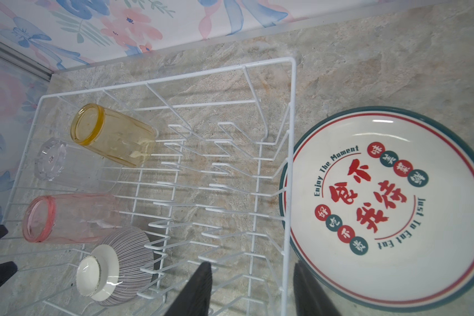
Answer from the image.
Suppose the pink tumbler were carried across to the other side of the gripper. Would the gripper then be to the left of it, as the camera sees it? yes
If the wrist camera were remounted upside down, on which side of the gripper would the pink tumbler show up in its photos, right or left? right
